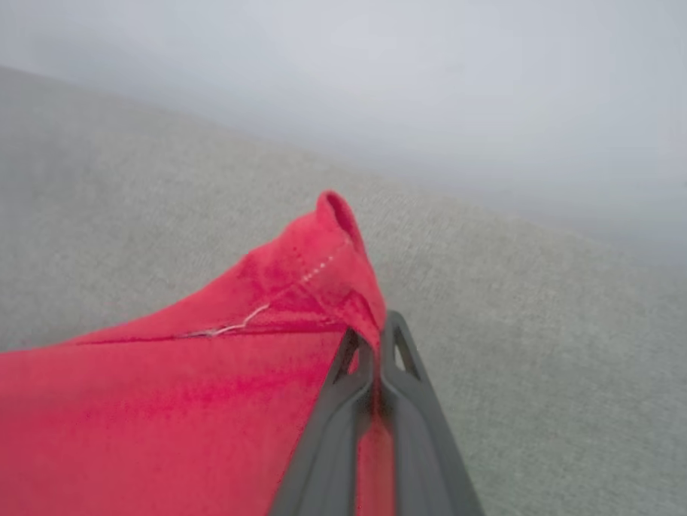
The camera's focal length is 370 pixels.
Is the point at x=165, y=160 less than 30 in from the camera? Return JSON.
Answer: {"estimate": true}
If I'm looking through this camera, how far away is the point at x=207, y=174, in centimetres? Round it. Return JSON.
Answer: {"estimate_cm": 32}
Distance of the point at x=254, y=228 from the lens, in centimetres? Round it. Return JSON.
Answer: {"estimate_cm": 28}
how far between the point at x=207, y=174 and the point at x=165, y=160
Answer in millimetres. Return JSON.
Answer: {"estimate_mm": 46}
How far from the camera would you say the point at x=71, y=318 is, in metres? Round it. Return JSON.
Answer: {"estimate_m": 0.25}
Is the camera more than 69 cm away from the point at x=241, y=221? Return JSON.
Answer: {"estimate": false}
